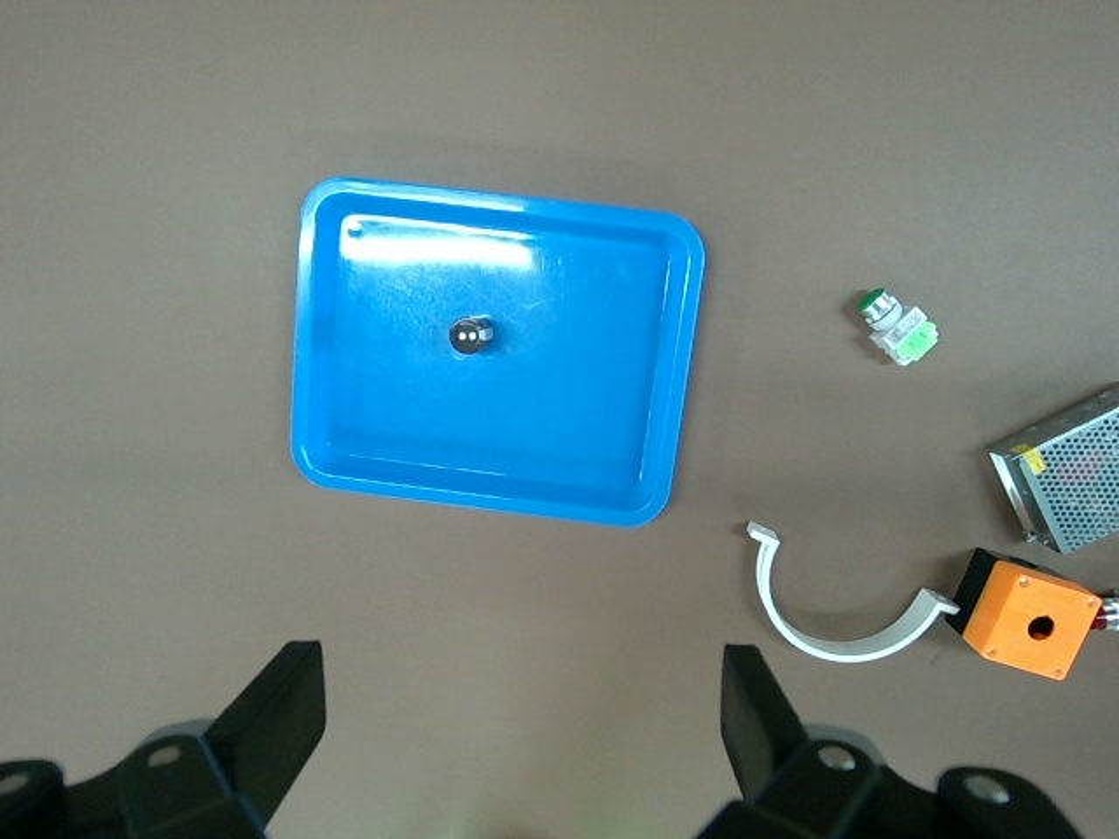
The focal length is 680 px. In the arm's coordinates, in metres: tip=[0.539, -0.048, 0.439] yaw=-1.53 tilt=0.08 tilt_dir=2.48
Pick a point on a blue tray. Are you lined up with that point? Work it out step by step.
Blue tray: pixel (553, 420)
Going straight down, the gripper lands at: (579, 422)
Offset right in the picture ≈ -0.023 m
Offset up in the picture ≈ 0.003 m
Picture right, in the arm's axes = (cos(yaw), sin(yaw)) = (cos(-1.53), sin(-1.53)) = (0.041, -0.999)
Picture up, in the arm's axes = (-sin(yaw), cos(yaw)) = (0.999, 0.041)
Move = offset right * picture right + offset up * picture up = -0.023 * (0.041, -0.999) + 0.003 * (0.999, 0.041) = (0.002, 0.023) m
New position = tip + move = (0.539, -0.048) + (0.002, 0.023) = (0.541, -0.025) m
Length of the move = sqrt(0.002^2 + 0.023^2) = 0.023 m
Lined up (within 0.02 m)? 0.023 >= 0.02, so no
